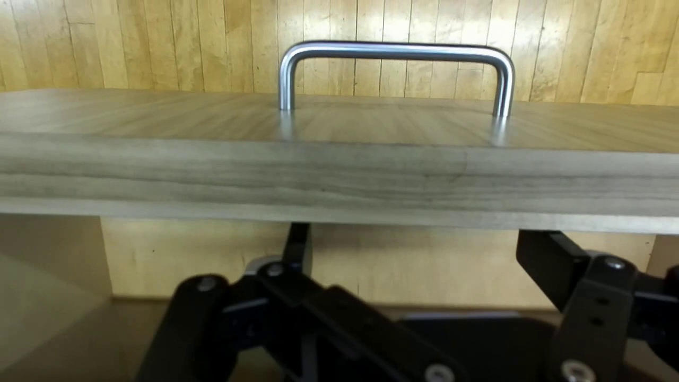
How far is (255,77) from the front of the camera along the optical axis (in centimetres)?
88.4

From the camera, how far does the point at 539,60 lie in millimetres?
885

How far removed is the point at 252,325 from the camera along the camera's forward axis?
116mm

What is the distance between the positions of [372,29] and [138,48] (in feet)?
1.716

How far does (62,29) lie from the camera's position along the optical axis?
85.9 centimetres

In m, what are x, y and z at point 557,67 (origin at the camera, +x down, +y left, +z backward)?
(-0.283, -0.491, -0.889)

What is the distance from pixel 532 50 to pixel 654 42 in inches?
10.45

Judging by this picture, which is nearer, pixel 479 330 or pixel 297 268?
pixel 479 330

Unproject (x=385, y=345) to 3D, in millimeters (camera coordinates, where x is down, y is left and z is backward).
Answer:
(31, -9, -79)

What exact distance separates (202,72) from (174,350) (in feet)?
2.942

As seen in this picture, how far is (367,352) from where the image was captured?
78 millimetres

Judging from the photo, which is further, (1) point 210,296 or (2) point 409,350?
(1) point 210,296

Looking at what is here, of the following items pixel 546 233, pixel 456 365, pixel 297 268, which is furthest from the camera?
pixel 546 233

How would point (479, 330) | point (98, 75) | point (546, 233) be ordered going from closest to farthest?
point (479, 330), point (546, 233), point (98, 75)

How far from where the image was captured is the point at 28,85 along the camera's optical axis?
0.892 m

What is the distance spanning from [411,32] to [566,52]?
354mm

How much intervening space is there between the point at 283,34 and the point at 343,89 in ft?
0.585

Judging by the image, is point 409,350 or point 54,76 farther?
point 54,76

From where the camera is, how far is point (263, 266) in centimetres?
11.5

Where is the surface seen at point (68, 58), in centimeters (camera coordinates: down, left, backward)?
(-29.9, 61.5, -87.5)

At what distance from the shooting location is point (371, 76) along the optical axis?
893 millimetres

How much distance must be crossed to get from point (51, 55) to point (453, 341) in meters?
1.092

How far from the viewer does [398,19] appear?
861 mm
